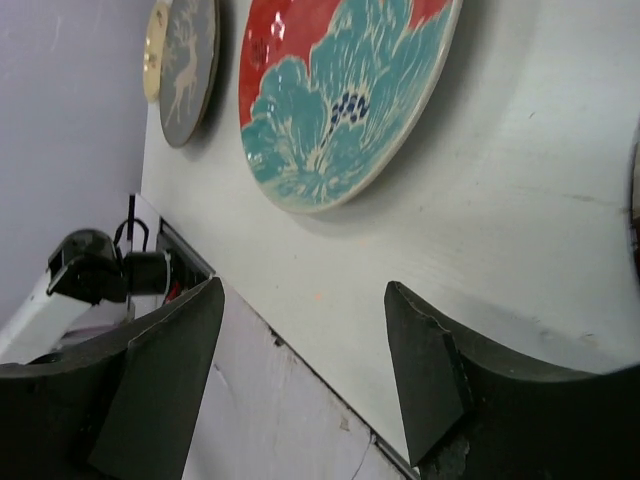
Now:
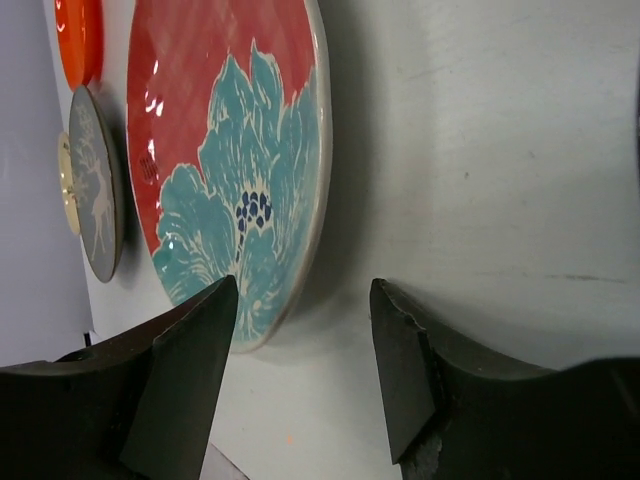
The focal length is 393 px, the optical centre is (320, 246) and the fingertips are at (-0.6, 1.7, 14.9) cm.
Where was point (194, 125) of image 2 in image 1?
[314, 25]
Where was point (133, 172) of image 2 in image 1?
[243, 52]
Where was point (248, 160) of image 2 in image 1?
[358, 66]
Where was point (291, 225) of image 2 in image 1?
[384, 124]
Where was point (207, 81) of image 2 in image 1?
out of view
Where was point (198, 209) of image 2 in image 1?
[295, 99]
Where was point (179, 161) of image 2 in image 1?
[289, 53]
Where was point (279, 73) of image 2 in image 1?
[412, 1]
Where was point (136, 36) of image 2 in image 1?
out of view
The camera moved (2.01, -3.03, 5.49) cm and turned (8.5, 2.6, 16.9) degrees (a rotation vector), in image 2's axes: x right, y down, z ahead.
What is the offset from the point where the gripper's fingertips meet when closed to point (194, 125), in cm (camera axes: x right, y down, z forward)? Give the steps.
Same point in image 1: (314, 25)
Lens distortion: small
With the camera's turn undone = (314, 25) rotated by (-8.5, -2.6, -16.9) degrees = (245, 108)
Parallax in x = 245 - 194 = 51 px
Pixels from centre = 245 - 320 = -75 px
Depth = (focal length · move right - pixels from centre · move ahead) / parallax = (393 · 2.01 - (-75) · 5.49) / 51 = (789.93 - (-411.75)) / 51 = 1201.68 / 51 = 23.6 cm
Right of the camera = (x - centre x) · depth / focal length = (194 - 320) · 23.6 / 393 = -7.6 cm
Down from the camera = (y - centre y) · depth / focal length = (125 - 246) · 23.6 / 393 = -7.3 cm
From the fingertips = (right, down, depth) - fingertips = (-7.6, -7.3, 23.6) - (-0.6, 1.7, 14.9) = (-7.0, -9.0, 8.7) cm
Between the fingers? no
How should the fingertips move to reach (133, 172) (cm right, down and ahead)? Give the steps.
Same point in image 1: (243, 52)
Lens distortion: small
With the camera's turn undone = (243, 52) rotated by (-8.5, -2.6, -16.9) degrees = (186, 149)
Parallax in x = 186 - 133 = 53 px
Pixels from centre = 186 - 320 = -134 px
Depth = (focal length · move right - pixels from centre · move ahead) / parallax = (393 · 2.01 - (-134) · 5.49) / 53 = (789.93 - (-735.66)) / 53 = 1525.59 / 53 = 28.8 cm
Right of the camera ≈ -13.9 cm
Down from the camera ≈ -5.5 cm
From the fingertips = (right, down, depth) - fingertips = (-13.9, -5.5, 28.8) - (-0.6, 1.7, 14.9) = (-13.3, -7.2, 13.9) cm
Between the fingers? no
